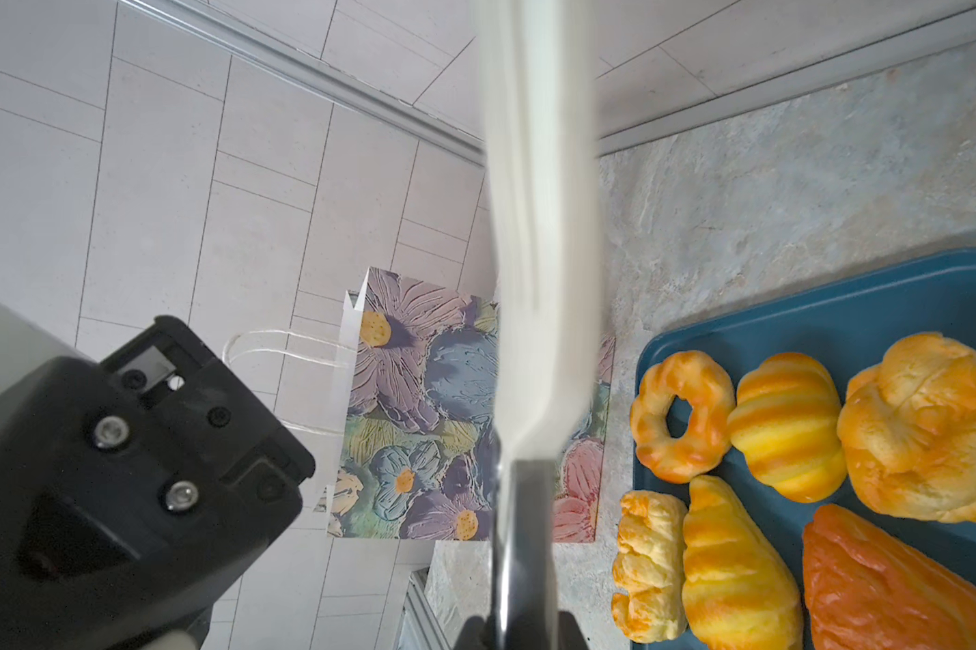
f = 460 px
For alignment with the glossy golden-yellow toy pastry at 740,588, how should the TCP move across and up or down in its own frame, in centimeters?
right 15.3cm, down 15.9cm
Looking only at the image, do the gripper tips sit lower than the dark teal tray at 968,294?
yes
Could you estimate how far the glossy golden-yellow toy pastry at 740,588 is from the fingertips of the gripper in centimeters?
26.4cm
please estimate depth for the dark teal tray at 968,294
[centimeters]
25.8cm
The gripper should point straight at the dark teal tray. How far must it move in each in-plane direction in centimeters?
right 26.1cm, up 1.2cm
